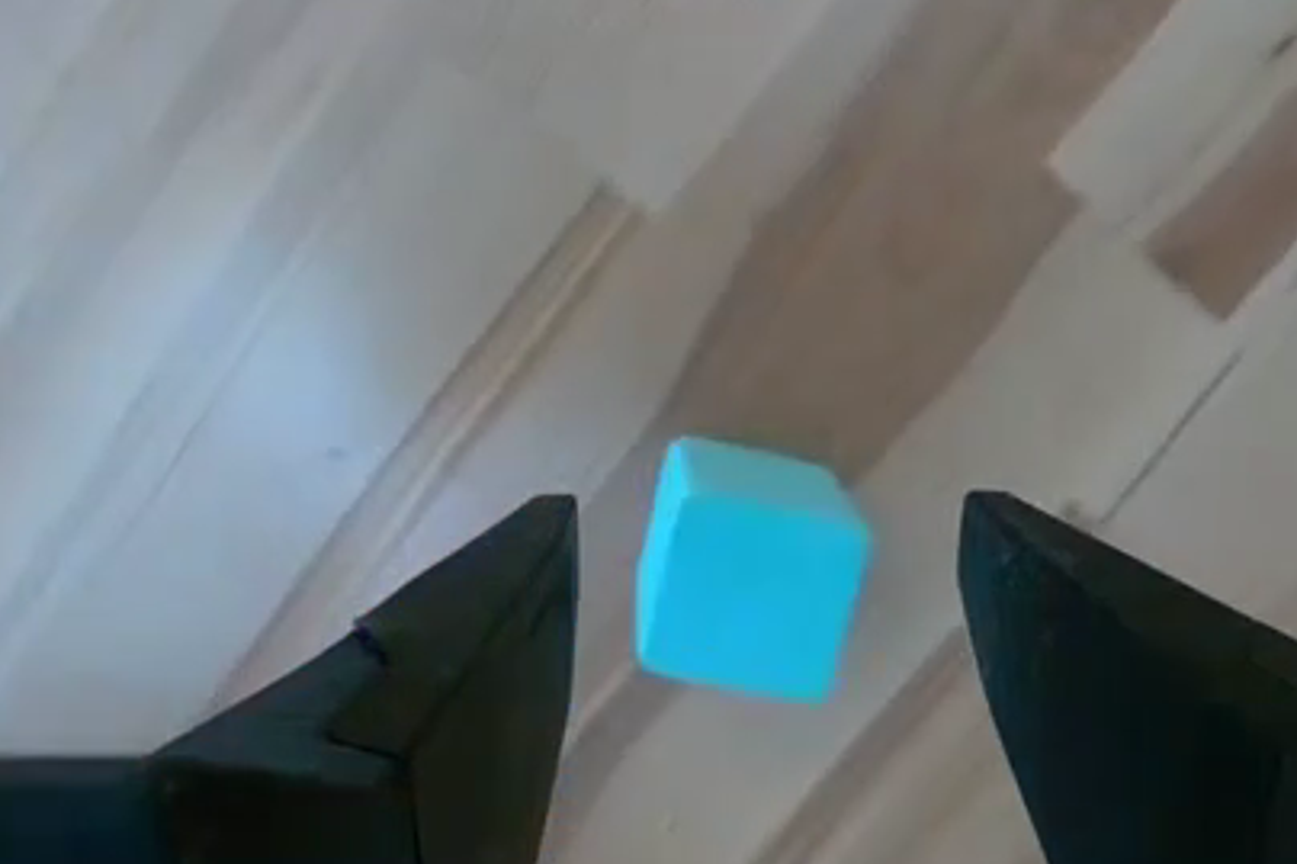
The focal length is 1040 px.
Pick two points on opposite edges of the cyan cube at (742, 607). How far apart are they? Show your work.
Physical span ≈ 3.9 cm
Opposite edges: (724, 690), (776, 454)
Apparent span = √((776 − 724)² + (690 − 454)²) = 242 px
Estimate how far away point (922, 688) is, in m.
0.191
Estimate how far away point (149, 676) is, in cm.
18.0
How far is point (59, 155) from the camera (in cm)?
16.3
